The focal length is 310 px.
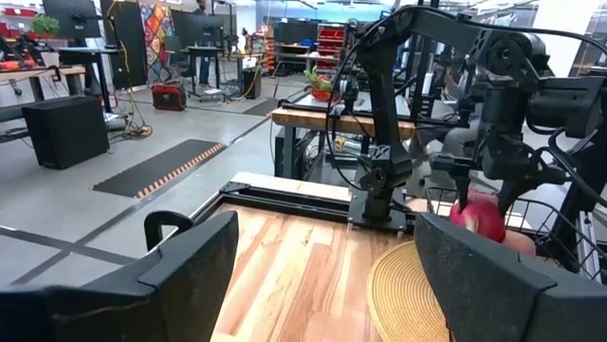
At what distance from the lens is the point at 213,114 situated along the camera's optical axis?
491.6 centimetres

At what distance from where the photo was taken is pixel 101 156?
124.38 inches

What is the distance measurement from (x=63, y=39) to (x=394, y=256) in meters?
4.301

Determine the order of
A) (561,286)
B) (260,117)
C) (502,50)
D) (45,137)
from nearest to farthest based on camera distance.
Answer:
(561,286)
(502,50)
(45,137)
(260,117)

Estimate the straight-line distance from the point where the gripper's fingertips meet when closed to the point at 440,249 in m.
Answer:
0.036

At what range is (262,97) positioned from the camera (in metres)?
5.925

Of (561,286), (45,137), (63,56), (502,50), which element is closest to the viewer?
(561,286)

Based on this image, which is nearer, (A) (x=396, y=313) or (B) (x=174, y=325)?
(B) (x=174, y=325)

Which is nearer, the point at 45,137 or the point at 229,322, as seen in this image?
the point at 229,322

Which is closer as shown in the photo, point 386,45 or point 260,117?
point 386,45

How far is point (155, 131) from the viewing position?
157.59 inches

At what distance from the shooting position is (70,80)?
3289 millimetres

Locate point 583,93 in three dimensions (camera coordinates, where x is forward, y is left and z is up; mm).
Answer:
(399, -366, 105)

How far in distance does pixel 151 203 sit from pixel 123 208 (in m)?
0.188

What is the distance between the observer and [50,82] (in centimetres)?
314.5

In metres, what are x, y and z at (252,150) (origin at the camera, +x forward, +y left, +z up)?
(3.530, 0.604, 0.262)

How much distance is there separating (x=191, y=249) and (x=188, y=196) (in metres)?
2.615

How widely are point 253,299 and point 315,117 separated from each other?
4.207 feet

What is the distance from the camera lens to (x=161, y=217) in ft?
1.970

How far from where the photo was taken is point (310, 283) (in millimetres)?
516

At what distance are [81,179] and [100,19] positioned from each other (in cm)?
219.1

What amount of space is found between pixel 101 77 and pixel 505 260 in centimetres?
463.3

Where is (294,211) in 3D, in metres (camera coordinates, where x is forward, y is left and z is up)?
(0.713, 0.025, -0.088)

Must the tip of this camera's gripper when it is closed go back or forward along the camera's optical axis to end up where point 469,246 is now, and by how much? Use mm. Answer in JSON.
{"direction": "back", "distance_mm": 32}

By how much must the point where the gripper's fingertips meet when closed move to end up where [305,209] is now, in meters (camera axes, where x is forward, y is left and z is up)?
(0.600, 0.009, -0.064)

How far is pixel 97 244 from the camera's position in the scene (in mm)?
1887

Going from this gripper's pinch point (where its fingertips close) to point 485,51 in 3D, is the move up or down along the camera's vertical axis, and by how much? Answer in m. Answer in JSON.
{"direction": "up", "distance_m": 0.197}
